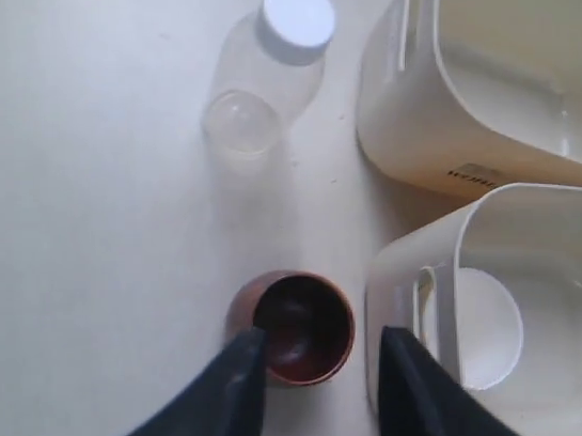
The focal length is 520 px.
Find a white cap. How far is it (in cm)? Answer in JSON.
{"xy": [295, 25], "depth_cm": 26.0}
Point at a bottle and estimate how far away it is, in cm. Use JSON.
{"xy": [271, 62], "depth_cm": 27.5}
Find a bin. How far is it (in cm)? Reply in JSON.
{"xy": [535, 290], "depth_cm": 45.8}
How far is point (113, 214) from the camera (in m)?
0.35
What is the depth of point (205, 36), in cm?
40.7
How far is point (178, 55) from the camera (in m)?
0.40
